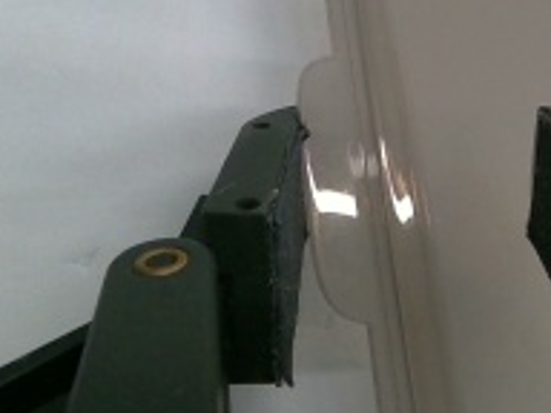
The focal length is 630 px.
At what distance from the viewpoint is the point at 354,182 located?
106mm

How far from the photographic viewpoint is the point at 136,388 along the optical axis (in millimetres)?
56

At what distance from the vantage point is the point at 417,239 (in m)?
0.11

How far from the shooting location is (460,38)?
0.464 feet

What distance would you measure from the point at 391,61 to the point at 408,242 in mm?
41

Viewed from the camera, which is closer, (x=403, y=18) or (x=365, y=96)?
(x=365, y=96)

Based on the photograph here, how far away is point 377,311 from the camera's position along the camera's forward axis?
0.10 meters

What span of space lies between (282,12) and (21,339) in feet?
0.26

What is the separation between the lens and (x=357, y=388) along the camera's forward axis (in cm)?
10.0

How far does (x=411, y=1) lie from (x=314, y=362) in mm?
86

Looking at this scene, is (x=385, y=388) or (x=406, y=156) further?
(x=406, y=156)

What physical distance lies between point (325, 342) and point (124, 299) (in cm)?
4.4

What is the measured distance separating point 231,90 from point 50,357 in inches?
2.63

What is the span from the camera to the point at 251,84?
123 mm

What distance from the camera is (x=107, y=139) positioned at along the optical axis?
11.2 cm

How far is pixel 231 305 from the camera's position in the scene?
0.251ft

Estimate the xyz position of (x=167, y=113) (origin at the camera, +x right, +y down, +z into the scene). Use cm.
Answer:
(-1.9, -1.7, 11.7)

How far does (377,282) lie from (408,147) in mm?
32

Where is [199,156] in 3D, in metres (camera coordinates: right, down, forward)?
(-0.013, -0.009, 0.116)

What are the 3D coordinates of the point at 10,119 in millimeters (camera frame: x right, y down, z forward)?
(-44, -15, 109)
